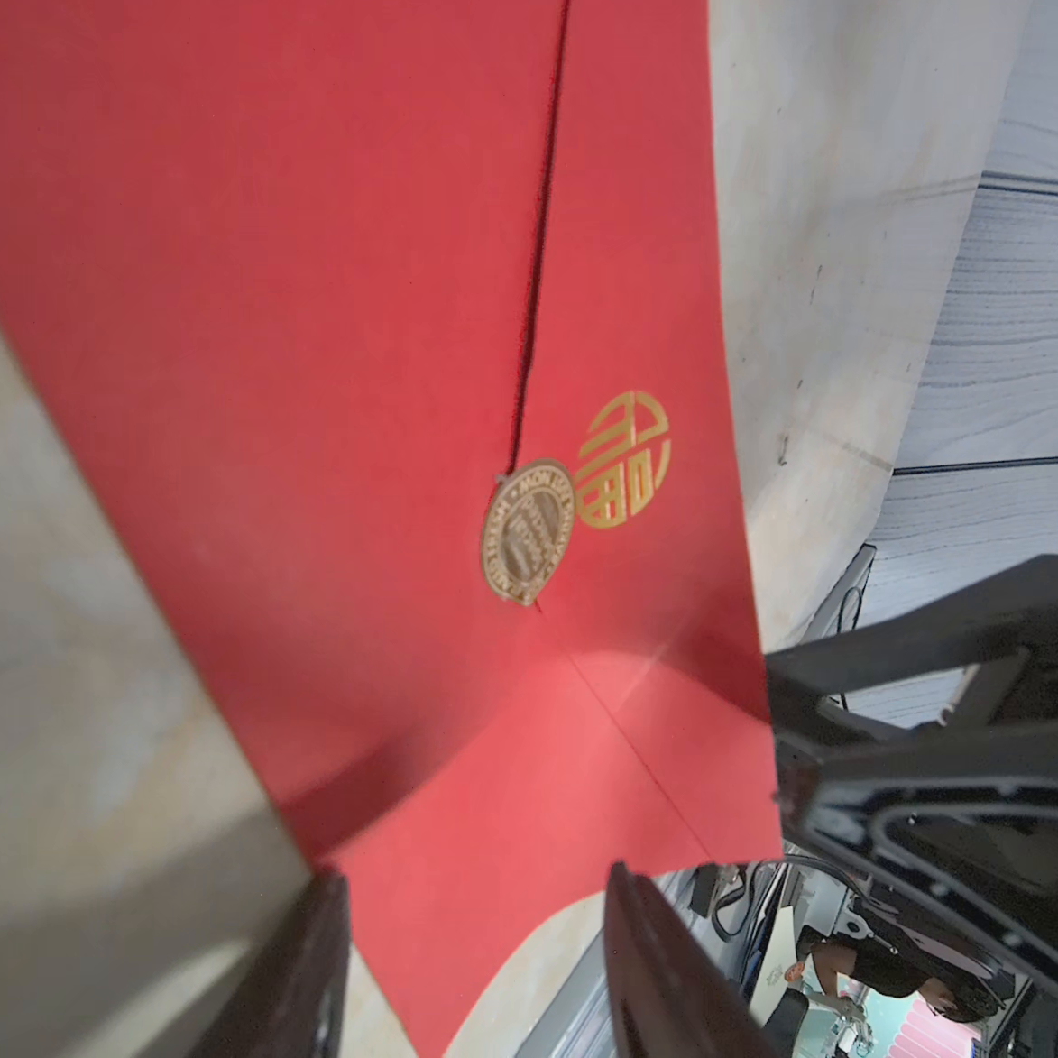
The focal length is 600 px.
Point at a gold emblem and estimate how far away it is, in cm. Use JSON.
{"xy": [528, 526], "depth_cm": 10.2}
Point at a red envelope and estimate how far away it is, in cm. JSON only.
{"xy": [263, 203], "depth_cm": 5.5}
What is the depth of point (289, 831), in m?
0.083
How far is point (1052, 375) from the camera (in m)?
0.484
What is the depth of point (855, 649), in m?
0.132
